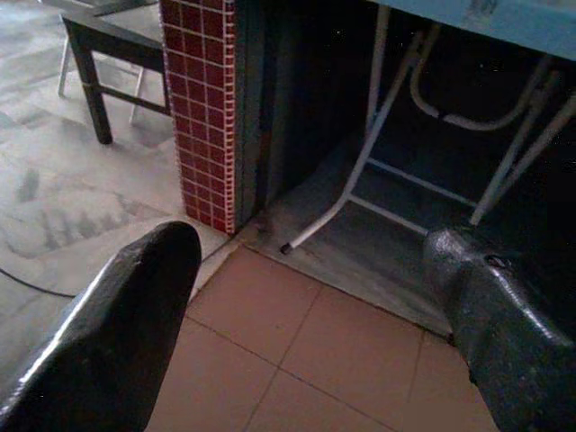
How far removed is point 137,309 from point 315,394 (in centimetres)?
78.7

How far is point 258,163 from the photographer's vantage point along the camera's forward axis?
0.956 meters

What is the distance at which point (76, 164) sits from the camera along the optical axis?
113.7 centimetres

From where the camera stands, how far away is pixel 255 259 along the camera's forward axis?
0.970 metres

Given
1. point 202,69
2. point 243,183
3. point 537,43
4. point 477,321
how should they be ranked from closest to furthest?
point 477,321 < point 537,43 < point 202,69 < point 243,183

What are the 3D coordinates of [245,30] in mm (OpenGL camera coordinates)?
(-86, 342, -676)

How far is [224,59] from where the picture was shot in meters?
0.680

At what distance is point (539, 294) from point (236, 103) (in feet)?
2.456

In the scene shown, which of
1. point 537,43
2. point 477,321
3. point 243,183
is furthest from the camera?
point 243,183

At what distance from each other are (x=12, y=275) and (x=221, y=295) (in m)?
0.489

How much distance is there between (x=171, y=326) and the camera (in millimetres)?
81

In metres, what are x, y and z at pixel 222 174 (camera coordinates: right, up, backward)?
(-0.163, 0.096, -0.868)

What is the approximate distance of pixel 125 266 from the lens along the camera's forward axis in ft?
0.231

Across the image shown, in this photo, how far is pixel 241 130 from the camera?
32.36 inches

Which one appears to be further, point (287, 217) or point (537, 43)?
point (287, 217)

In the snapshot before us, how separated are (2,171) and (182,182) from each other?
58.8 cm

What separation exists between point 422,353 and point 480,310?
0.869 metres

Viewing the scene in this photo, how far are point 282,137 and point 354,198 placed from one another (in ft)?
0.818

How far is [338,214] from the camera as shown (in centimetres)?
112.7

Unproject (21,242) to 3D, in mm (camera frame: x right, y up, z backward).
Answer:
(-679, -70, -914)

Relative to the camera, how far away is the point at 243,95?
0.764m

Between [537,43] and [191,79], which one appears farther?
[191,79]

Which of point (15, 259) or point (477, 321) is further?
point (15, 259)
